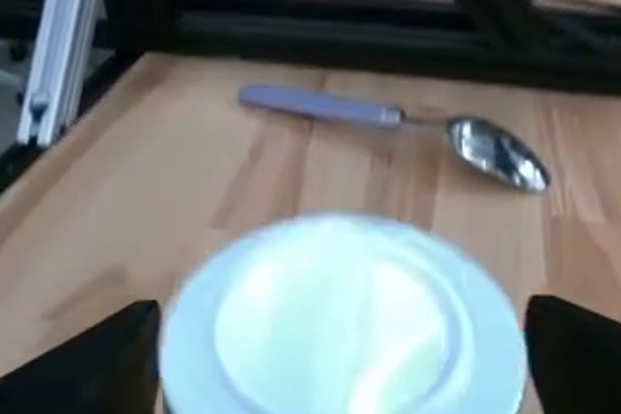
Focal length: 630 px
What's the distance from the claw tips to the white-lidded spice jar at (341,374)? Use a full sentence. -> Distance from the claw tips to the white-lidded spice jar at (341,374) is estimated at 34 millimetres.
